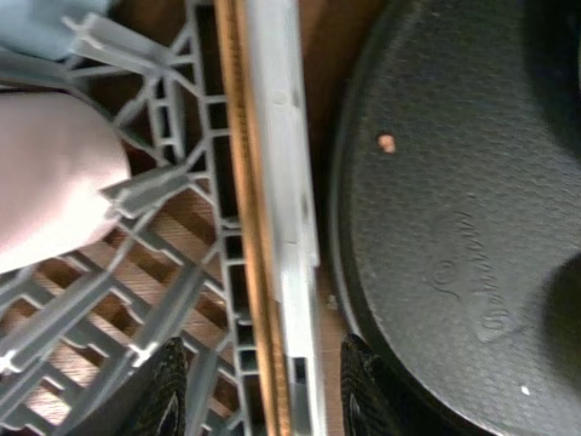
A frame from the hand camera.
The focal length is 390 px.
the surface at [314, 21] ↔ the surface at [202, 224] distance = 12.0 cm.
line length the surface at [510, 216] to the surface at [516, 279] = 3.7 cm.
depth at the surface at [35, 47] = 15.8 cm.
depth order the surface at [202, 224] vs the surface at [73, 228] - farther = The surface at [202, 224].
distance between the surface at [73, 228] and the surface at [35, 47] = 7.9 cm.
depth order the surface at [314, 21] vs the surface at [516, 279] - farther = The surface at [516, 279].
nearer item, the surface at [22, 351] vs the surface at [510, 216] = The surface at [22, 351].
